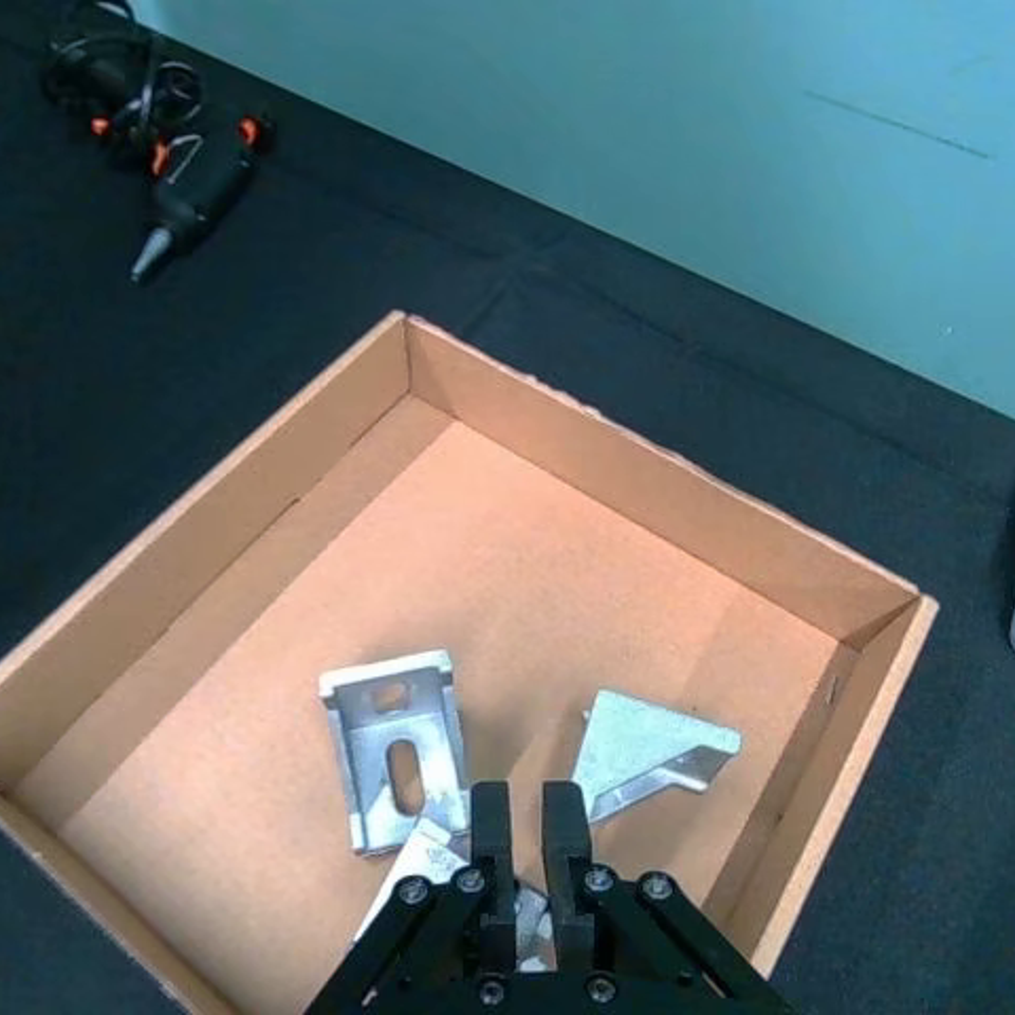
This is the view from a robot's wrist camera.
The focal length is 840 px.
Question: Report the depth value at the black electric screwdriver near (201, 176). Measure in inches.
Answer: In this image, the depth of the black electric screwdriver near (201, 176) is roughly 14.8 inches.

